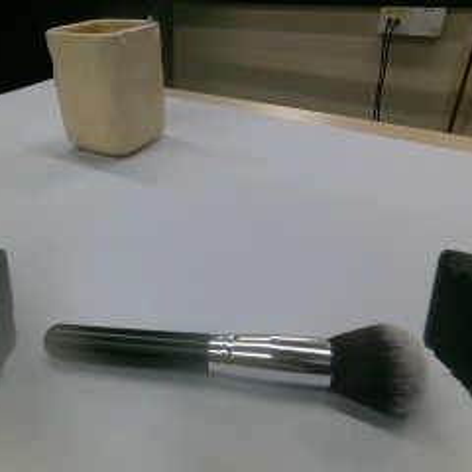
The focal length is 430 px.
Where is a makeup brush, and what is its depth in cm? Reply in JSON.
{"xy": [370, 358], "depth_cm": 16.6}
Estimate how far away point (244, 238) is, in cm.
28.0
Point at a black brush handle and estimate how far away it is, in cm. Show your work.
Position in the image: (138, 349)
Edges: (44, 341), (206, 352)
Size in the image = √((206 - 44)² + (352 - 341)²) = 162 px
True size ≈ 7.7 cm
Distance from the camera = focal length × true size / size in the image = 430 × 7.7 / 162 = 20.4 cm
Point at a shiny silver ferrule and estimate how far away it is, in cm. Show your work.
Position in the image: (274, 353)
Edges: (208, 347), (330, 357)
Size in the image = √((330 - 208)² + (357 - 347)²) = 122 px
True size ≈ 5.0 cm
Distance from the camera = focal length × true size / size in the image = 430 × 5.0 / 122 = 17.6 cm
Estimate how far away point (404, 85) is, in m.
1.320
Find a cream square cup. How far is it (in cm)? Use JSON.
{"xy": [103, 50], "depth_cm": 34.4}
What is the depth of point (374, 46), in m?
1.310
